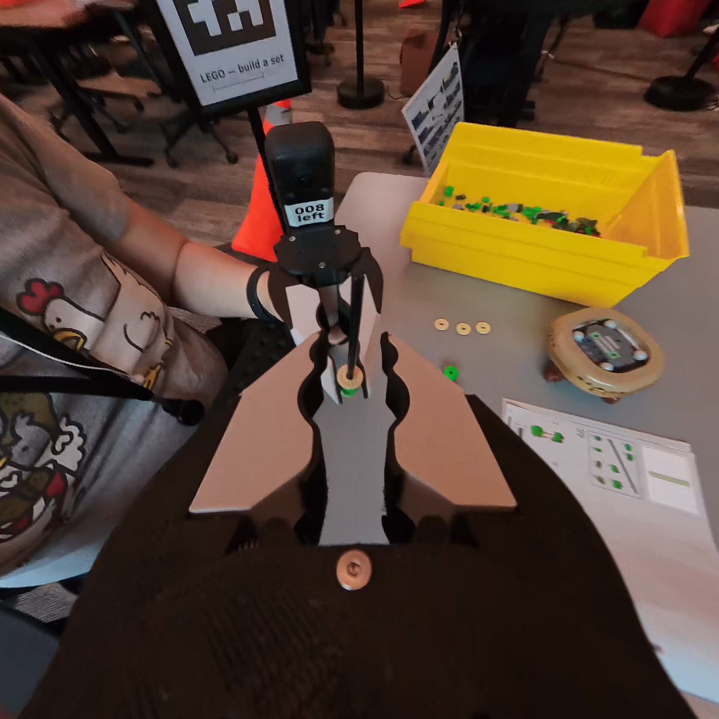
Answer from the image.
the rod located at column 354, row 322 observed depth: 15 cm
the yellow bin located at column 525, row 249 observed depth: 36 cm
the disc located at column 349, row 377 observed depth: 20 cm
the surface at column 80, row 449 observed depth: 27 cm
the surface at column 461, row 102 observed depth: 129 cm
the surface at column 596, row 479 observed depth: 29 cm
